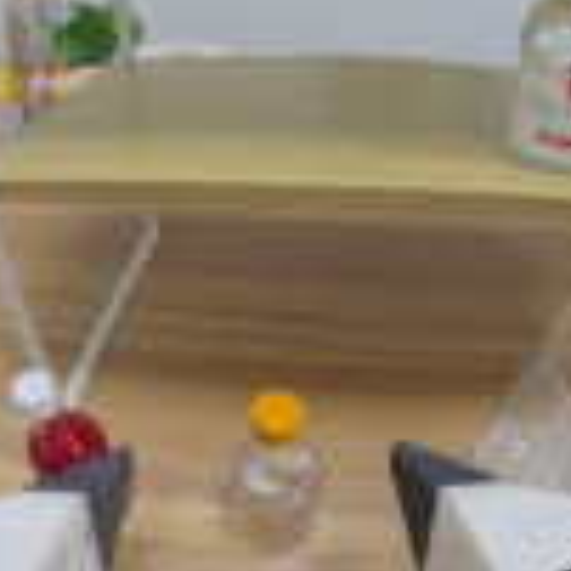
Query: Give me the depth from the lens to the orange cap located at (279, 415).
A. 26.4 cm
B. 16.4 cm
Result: B.
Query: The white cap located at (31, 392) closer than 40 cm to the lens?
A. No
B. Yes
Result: B.
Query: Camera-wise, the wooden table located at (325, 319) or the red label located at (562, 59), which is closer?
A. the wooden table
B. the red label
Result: B.
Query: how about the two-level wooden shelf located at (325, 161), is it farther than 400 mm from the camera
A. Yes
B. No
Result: B.
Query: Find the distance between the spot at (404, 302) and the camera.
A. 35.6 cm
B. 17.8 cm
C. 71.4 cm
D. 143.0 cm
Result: A.
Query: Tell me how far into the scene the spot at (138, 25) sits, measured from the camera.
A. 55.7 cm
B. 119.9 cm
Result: B.
